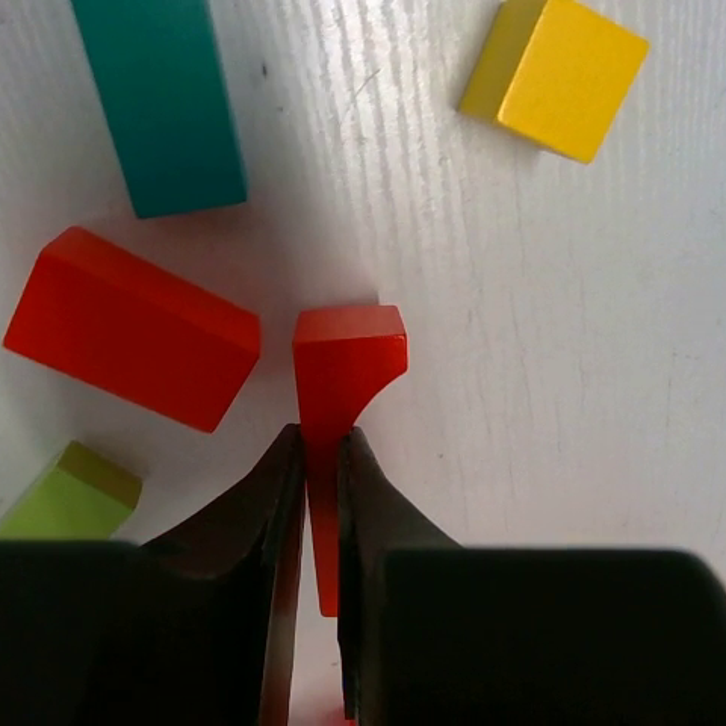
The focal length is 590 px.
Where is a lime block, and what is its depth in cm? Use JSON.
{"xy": [70, 492], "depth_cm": 15.9}
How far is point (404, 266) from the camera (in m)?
0.156
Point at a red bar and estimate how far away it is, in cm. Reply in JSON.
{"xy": [130, 328], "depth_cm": 12.9}
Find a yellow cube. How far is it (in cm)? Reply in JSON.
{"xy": [555, 76], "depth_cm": 11.7}
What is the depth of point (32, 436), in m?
0.163
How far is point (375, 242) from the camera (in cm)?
15.2
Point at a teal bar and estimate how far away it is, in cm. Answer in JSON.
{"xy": [159, 99], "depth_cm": 12.0}
